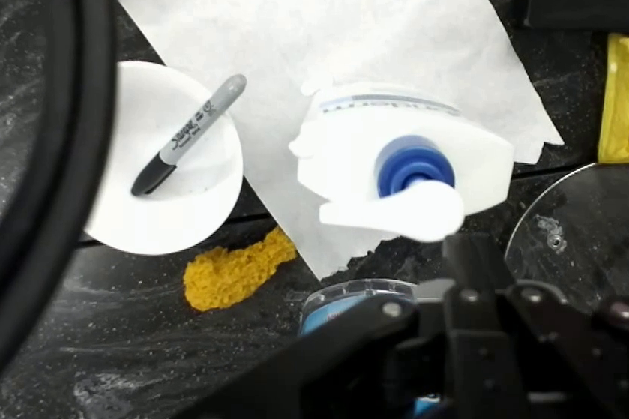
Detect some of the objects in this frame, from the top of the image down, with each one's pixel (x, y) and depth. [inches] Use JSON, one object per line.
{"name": "white bowl", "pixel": [154, 101], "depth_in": 13.5}
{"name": "white pump bottle", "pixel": [403, 161], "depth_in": 8.2}
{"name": "gray permanent marker", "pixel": [163, 164], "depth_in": 13.6}

